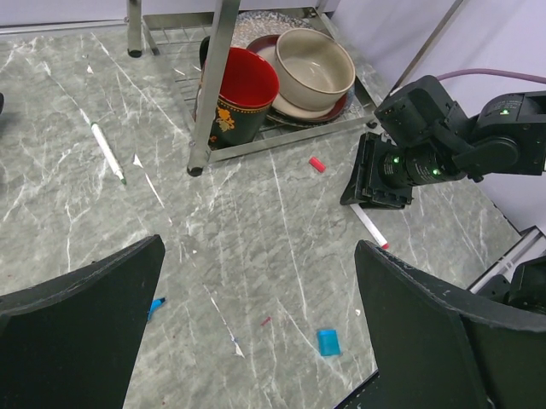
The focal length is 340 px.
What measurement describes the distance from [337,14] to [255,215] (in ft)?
2.242

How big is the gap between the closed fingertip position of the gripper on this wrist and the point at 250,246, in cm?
32.7

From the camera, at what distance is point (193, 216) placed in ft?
1.542

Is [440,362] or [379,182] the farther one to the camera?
[379,182]

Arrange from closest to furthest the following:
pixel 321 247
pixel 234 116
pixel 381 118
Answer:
pixel 381 118 → pixel 234 116 → pixel 321 247

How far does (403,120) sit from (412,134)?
0.019 m

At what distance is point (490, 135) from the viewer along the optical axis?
33.6cm

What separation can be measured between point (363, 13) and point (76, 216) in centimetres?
79.7

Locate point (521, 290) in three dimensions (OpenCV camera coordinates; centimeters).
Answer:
(32.6, 10.9, 43.1)

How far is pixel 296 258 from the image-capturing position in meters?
0.486

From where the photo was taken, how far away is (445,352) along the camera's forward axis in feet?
0.235

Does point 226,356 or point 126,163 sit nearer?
point 226,356

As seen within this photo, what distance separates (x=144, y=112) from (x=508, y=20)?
66.5 cm

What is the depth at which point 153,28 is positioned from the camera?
0.586 metres

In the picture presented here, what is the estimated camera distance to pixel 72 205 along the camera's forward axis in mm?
426

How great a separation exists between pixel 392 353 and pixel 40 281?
1.334 feet

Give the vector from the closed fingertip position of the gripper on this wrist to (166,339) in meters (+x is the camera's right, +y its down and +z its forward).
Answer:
(-0.116, 0.136, 0.235)

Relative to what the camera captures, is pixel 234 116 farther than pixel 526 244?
No

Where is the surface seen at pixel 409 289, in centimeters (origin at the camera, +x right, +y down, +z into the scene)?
(3.8, 2.3, 9.1)

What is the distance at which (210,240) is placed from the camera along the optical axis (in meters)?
0.460

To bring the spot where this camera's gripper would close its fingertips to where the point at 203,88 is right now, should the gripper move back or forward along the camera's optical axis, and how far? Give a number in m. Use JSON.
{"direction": "forward", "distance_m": 0.229}

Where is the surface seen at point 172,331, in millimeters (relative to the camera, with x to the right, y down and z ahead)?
(-116, 147, 390)

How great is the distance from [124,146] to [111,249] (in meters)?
0.161

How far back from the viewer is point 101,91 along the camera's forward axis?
52.6 centimetres

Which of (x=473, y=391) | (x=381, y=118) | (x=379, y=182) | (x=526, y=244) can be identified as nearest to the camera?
(x=473, y=391)

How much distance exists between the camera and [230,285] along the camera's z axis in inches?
17.25

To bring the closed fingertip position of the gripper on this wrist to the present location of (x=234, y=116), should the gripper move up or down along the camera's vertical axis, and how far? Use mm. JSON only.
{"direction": "up", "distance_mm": 136}
